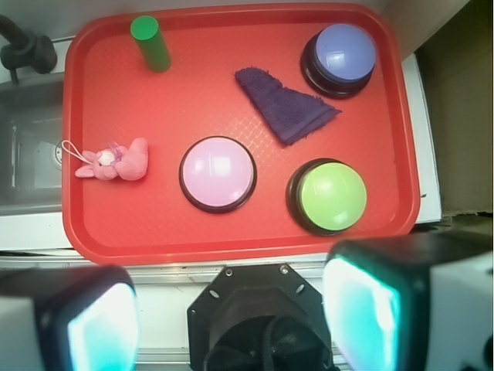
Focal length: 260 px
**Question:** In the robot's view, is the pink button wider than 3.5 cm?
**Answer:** yes

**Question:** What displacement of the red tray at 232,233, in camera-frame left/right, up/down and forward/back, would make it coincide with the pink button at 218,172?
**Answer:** left by 1.5 cm; up by 6.5 cm; back by 2.2 cm

